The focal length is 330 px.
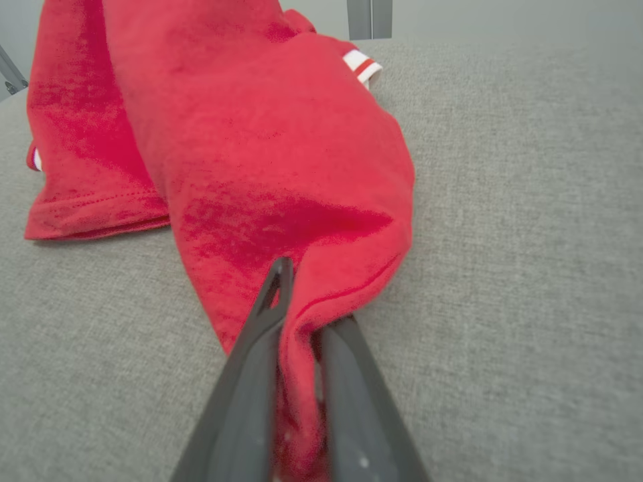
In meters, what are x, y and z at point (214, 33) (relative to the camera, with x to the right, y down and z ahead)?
(-0.044, -0.085, 0.130)

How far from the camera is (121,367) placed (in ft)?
0.375

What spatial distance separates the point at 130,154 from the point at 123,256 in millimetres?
49

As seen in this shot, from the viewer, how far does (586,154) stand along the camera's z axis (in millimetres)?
147

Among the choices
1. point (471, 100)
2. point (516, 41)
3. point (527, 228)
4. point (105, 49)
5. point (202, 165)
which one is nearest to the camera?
point (202, 165)

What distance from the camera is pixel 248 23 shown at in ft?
0.465

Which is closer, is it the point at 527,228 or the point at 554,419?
the point at 554,419

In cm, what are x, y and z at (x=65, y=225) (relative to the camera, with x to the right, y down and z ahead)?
(-11.9, -0.7, 14.1)

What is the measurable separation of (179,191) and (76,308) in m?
0.077

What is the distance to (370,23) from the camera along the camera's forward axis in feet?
1.804

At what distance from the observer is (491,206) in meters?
0.135

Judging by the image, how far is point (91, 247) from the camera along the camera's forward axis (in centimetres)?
15.2

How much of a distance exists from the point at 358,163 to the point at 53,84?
0.533 feet

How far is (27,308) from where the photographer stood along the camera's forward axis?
13.6cm

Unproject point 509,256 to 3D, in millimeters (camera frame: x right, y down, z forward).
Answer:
(65, 5, 121)

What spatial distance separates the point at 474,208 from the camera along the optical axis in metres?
0.136

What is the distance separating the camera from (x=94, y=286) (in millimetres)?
137

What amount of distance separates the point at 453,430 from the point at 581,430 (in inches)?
1.24

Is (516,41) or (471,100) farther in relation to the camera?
(516,41)

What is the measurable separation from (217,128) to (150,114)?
0.090ft

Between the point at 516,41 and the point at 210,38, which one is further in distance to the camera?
the point at 516,41

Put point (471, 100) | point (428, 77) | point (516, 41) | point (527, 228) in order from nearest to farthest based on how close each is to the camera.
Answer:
point (527, 228), point (471, 100), point (428, 77), point (516, 41)

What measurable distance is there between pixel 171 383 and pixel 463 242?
0.377 feet
